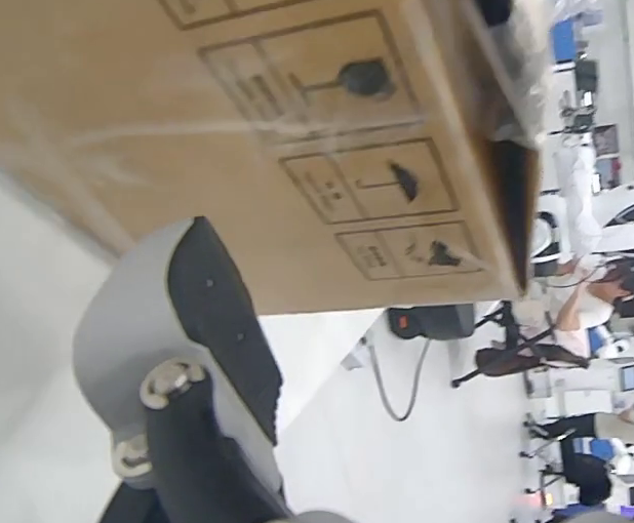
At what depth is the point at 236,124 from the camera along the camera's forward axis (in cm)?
14.7

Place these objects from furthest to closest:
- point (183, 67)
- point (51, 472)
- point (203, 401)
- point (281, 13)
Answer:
1. point (51, 472)
2. point (183, 67)
3. point (281, 13)
4. point (203, 401)

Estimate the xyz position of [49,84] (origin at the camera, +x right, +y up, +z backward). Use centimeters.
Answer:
(-7.2, 4.9, -15.3)

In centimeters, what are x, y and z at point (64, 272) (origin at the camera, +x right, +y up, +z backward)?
(-9.3, -0.4, -21.5)

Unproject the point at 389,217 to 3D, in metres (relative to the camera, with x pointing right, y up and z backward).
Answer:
(0.024, 0.015, -0.166)

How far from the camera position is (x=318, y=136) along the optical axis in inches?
5.61

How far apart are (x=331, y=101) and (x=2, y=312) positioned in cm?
13.8

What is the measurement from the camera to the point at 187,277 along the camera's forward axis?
10.5 centimetres

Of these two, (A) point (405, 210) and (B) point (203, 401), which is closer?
(B) point (203, 401)

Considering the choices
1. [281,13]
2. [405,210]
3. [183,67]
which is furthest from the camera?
[405,210]

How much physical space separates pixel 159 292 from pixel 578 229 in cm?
174.1

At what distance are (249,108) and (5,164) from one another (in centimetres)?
9.9

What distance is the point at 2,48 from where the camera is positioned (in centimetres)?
14.5

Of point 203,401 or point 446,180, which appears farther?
point 446,180

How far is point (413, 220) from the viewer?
0.165 m

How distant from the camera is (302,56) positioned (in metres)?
0.121

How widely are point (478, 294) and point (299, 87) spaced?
11.2cm

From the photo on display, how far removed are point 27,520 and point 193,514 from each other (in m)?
0.154

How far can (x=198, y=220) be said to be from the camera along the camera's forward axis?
0.373 ft

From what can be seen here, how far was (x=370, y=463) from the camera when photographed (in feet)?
6.850

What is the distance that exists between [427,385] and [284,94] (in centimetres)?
258.9

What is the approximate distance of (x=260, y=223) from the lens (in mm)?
186
